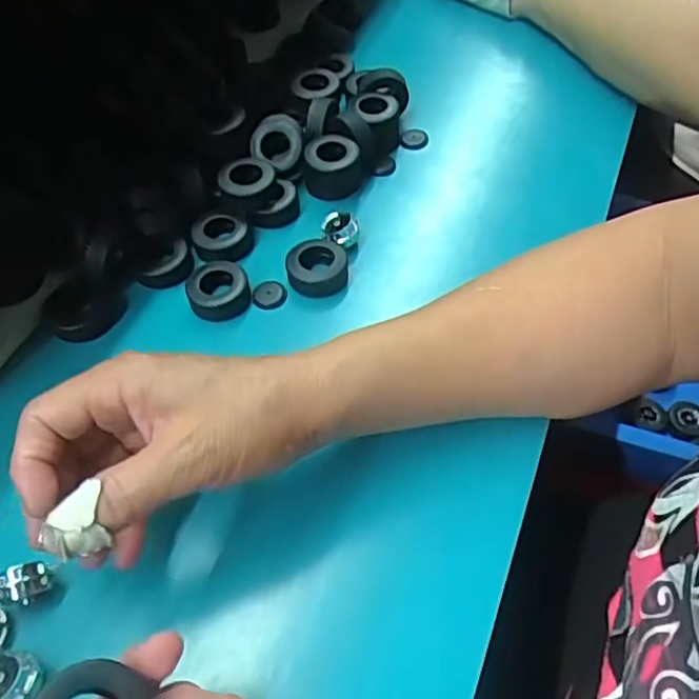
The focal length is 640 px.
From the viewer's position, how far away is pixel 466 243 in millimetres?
440

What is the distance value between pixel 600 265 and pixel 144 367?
21.4cm

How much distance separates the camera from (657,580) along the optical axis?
9.91 inches

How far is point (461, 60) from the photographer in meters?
0.560

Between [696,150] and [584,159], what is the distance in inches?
10.21

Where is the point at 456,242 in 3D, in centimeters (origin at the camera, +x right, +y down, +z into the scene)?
(7.2, -7.2, 43.5)

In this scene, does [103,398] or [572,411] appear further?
[572,411]

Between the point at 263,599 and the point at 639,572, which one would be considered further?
the point at 263,599

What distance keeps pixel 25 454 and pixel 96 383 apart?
38mm

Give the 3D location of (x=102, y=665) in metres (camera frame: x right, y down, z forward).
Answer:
(-0.081, 0.104, 0.212)

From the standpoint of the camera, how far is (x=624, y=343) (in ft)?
0.982

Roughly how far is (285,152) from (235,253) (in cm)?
9.5

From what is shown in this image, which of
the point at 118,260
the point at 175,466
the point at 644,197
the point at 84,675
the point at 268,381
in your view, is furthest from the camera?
the point at 644,197

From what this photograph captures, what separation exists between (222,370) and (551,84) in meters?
0.437

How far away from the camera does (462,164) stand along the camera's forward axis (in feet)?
1.583

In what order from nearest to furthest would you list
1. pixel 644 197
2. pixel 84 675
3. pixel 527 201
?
pixel 84 675
pixel 527 201
pixel 644 197

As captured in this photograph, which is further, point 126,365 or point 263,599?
point 263,599

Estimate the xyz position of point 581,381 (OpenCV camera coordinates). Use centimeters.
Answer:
(11.2, 1.5, 31.0)

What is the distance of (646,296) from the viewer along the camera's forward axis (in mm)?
296

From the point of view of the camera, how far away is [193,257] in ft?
1.411

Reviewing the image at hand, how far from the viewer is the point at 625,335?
298 millimetres

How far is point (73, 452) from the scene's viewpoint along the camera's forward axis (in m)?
0.283

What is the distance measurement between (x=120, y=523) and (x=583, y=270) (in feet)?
0.763
